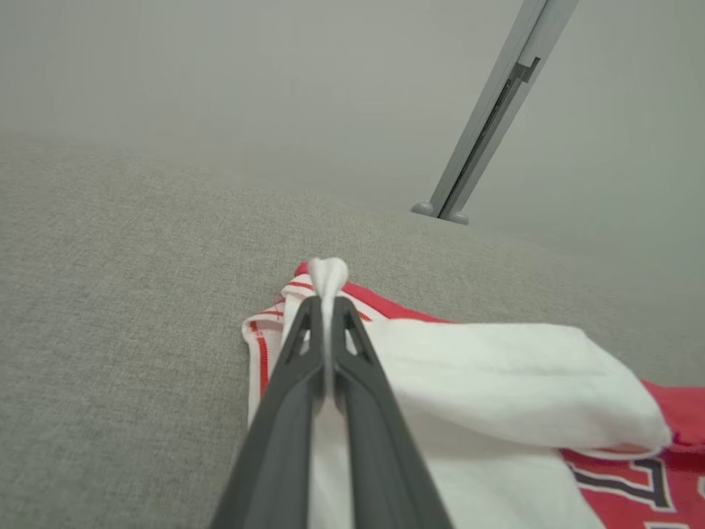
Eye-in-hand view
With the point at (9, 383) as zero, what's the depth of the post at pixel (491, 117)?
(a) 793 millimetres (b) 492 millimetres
(b) 492 millimetres
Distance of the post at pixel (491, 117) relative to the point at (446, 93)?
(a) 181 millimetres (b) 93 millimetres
(b) 93 millimetres
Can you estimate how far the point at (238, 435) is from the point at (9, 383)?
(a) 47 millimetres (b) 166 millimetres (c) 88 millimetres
(c) 88 millimetres
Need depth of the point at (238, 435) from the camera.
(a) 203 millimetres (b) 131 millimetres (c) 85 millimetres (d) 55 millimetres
(b) 131 millimetres
